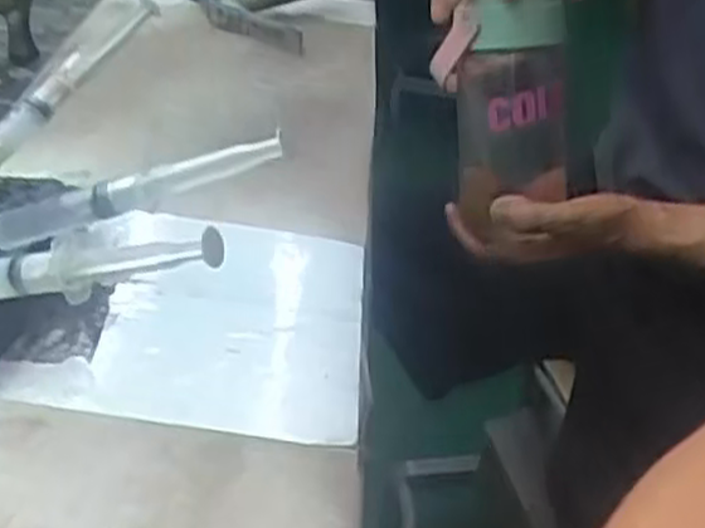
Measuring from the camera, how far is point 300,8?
2.930ft

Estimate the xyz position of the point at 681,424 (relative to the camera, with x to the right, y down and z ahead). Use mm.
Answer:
(262, 128, 746)

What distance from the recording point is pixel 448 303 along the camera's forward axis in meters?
0.902

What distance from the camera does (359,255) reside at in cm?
53.8

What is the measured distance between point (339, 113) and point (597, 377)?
293 mm

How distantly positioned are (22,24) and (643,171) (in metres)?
0.583

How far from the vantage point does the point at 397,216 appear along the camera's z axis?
851 mm

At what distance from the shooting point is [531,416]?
123.7 cm

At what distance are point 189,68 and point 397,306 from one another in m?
0.301

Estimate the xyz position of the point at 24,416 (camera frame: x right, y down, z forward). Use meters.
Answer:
(-0.138, 0.065, 0.407)

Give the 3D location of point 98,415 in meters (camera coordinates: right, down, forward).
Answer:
(-0.109, 0.065, 0.413)

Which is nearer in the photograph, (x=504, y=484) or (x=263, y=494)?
(x=263, y=494)

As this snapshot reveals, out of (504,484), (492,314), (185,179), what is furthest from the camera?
(504,484)

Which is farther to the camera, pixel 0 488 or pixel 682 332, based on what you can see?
pixel 682 332

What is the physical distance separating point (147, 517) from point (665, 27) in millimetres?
619

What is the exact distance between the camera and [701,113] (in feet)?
2.730

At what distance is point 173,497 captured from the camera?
0.376 meters

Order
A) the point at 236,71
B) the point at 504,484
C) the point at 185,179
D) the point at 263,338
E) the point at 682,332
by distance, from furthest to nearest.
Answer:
the point at 504,484, the point at 236,71, the point at 682,332, the point at 263,338, the point at 185,179

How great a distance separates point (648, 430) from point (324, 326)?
0.386 m

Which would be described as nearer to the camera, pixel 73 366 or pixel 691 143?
pixel 73 366

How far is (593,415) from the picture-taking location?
2.521 ft

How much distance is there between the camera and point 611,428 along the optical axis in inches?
30.16

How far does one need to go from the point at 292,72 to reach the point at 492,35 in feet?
0.684
